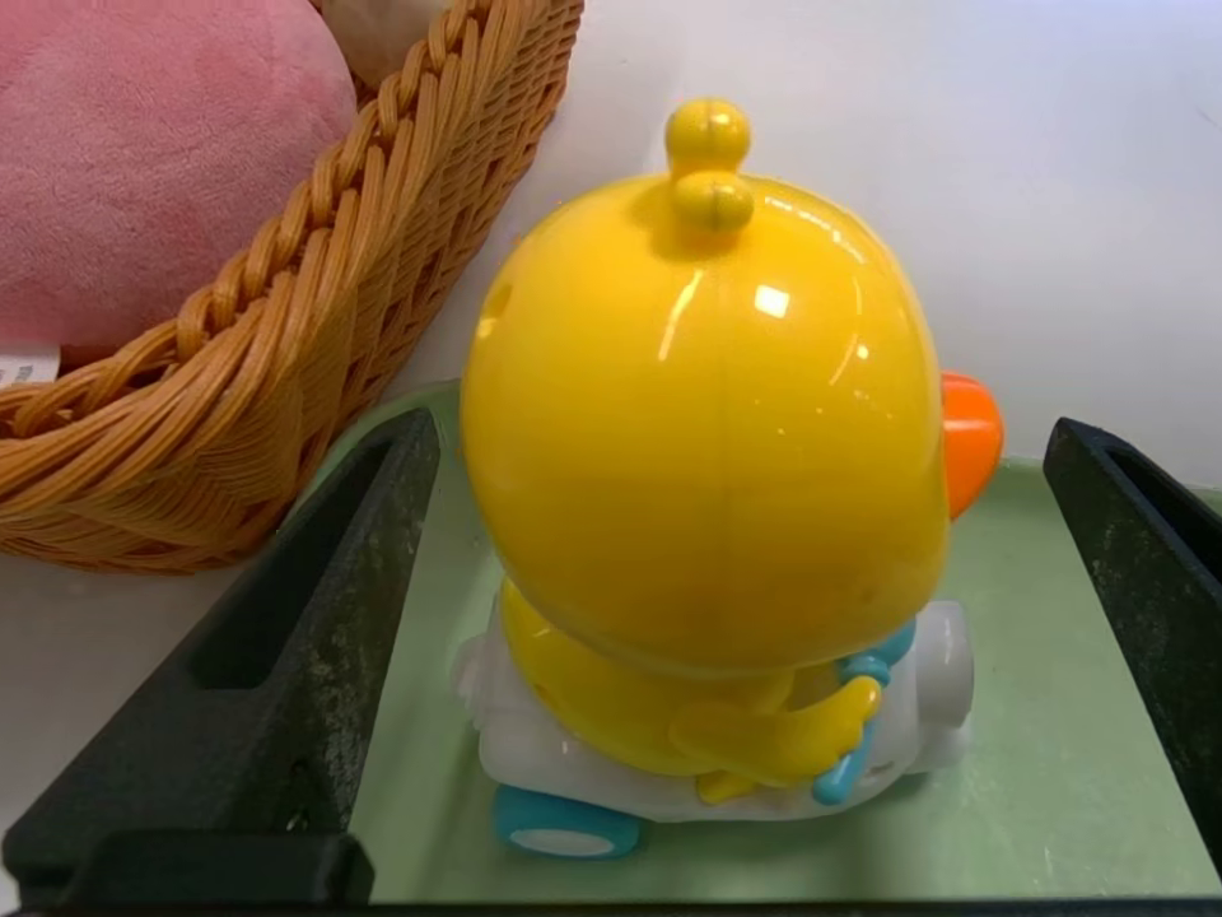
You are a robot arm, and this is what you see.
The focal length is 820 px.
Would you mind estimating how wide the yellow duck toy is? 5.3 centimeters
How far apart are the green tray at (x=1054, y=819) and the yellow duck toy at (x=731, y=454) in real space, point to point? 13.0 centimeters
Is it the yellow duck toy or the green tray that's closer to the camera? the yellow duck toy
